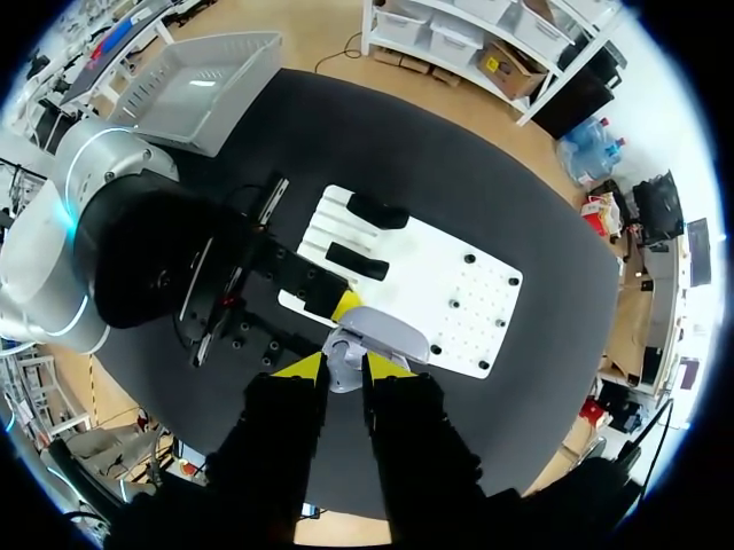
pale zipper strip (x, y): not in view
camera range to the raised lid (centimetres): 10.8
